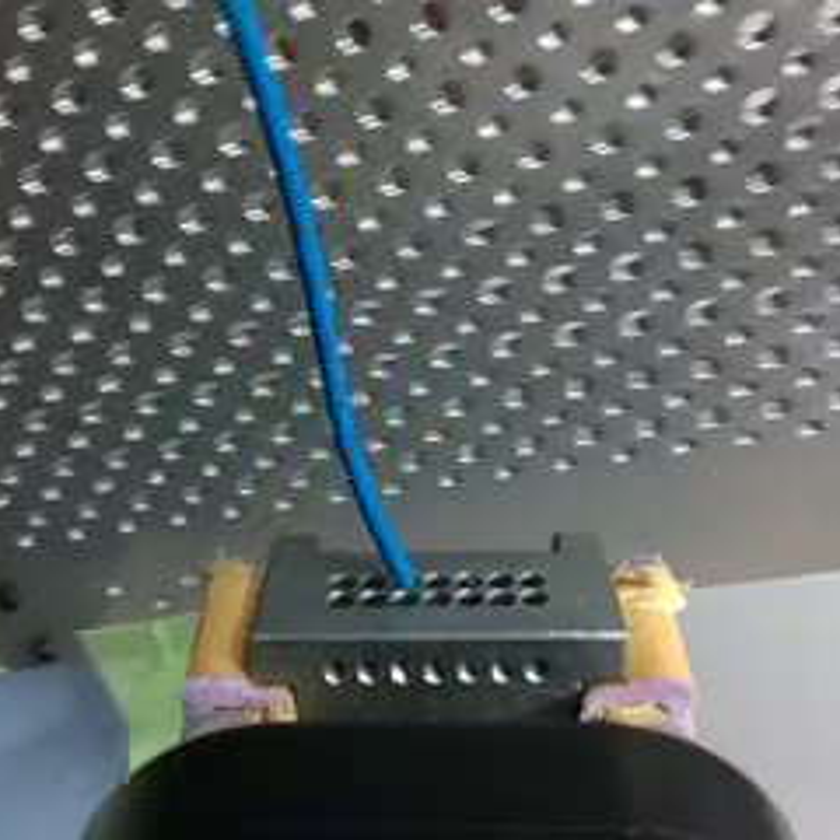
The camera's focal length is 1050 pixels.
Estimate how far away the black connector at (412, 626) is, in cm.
9.8
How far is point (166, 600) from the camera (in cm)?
40.7
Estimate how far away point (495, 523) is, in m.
0.374
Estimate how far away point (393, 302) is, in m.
0.320
